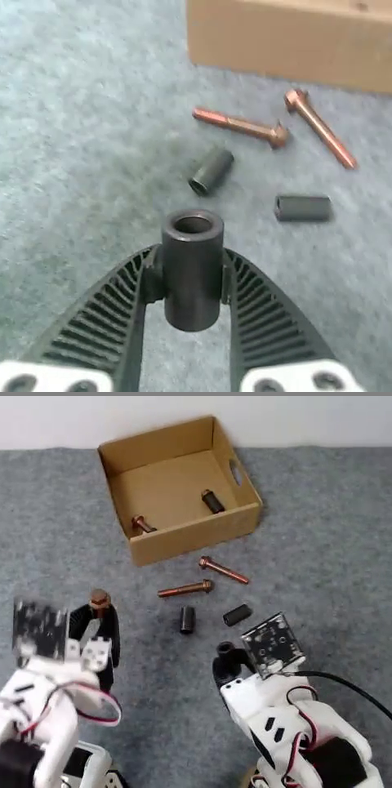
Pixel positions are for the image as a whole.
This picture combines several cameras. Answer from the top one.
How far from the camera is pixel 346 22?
251 mm

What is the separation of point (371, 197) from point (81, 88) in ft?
0.796

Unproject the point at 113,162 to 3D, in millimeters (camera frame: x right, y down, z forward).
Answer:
(-61, -25, 277)

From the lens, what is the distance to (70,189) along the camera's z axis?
0.267 meters

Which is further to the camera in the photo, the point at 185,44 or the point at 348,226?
the point at 185,44

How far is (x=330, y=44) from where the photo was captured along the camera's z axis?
10.61 inches

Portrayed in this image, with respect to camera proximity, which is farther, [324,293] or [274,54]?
[274,54]

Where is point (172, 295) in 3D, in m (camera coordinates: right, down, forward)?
(-0.007, 0.032, 0.119)

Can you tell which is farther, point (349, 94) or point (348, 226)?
point (349, 94)

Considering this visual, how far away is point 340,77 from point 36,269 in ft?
0.872

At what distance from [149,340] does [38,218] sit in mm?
112

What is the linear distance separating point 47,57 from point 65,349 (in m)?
0.302

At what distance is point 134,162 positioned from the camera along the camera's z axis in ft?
0.907

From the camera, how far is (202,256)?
0.110 m

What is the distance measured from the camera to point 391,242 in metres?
0.247

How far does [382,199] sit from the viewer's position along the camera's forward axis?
261 mm

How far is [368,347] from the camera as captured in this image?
218 millimetres
